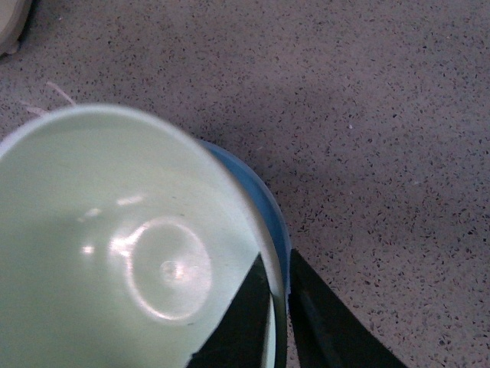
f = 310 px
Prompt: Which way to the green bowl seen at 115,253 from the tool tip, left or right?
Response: left

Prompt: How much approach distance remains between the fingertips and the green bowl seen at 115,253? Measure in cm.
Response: 4.0 cm

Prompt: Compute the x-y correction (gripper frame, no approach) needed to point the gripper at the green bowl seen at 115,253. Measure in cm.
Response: left by 7.3 cm, down by 3.5 cm

